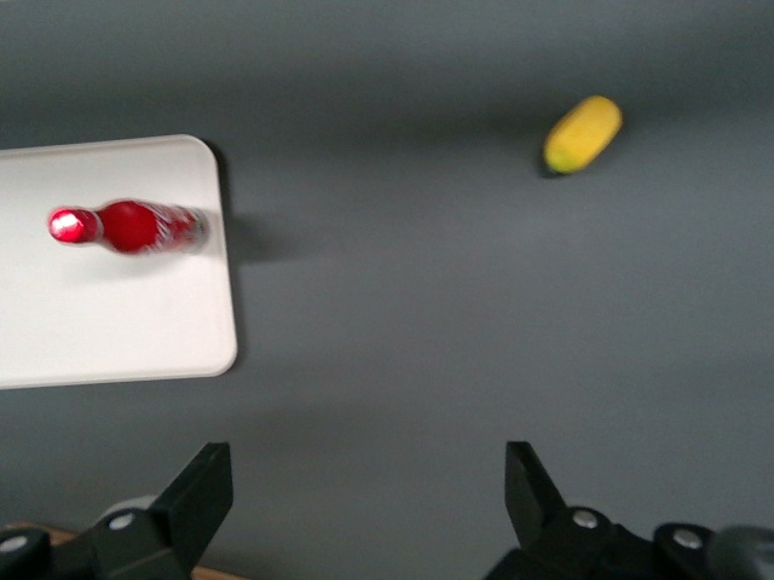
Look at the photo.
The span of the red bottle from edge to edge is 0.046 m.
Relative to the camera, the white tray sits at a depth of 0.537 m.
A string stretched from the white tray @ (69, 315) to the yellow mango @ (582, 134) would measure 0.595 m.
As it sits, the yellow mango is 0.049 m tall.
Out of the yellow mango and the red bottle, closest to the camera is the red bottle.
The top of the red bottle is 0.183 m above the table.
